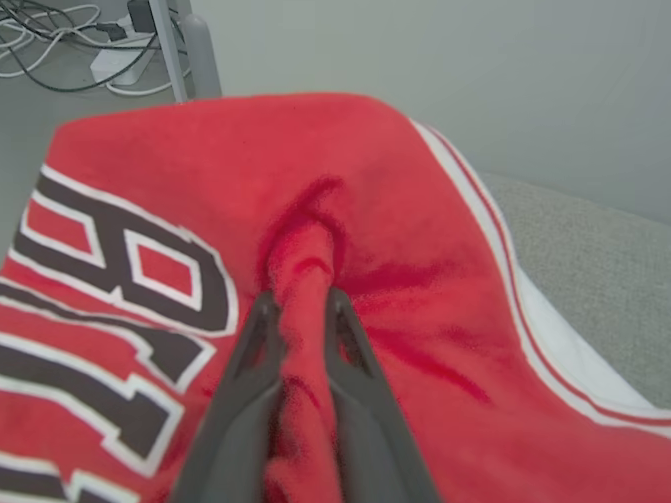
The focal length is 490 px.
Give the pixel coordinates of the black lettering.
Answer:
[114, 325]

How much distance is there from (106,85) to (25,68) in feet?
0.69

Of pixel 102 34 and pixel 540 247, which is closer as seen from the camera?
pixel 540 247

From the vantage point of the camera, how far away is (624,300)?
10.02 inches

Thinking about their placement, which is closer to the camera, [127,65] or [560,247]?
[560,247]

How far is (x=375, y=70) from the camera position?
60.8 cm

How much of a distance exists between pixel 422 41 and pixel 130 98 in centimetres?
65.0

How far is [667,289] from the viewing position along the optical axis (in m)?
0.26

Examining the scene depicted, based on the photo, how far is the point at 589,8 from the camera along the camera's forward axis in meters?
0.46

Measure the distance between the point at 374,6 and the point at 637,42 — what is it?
0.26 meters

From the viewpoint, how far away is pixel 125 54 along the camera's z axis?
1025mm

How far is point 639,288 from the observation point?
0.26 metres

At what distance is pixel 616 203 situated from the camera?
0.58 meters

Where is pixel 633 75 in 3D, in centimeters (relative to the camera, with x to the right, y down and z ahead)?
(28.5, -16.8, 48.1)

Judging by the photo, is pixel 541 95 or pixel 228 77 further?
pixel 228 77

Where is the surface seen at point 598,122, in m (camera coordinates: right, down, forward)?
(0.275, -0.135, 0.527)

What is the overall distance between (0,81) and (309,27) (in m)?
0.80

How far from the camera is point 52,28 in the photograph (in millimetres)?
1099
